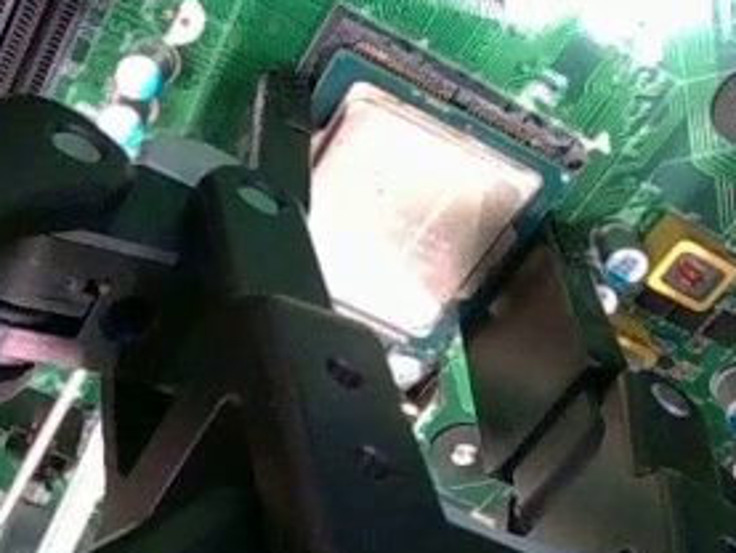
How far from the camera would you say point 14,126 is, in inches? Around 4.0 in.
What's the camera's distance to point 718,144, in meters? Depth: 0.153 m.
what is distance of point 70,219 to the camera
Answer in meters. The camera is 0.101 m from point 70,219.
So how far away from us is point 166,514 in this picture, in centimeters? Estimated at 7.7 cm.
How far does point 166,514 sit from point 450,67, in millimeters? Close to 87 mm.
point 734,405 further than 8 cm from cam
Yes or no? Yes
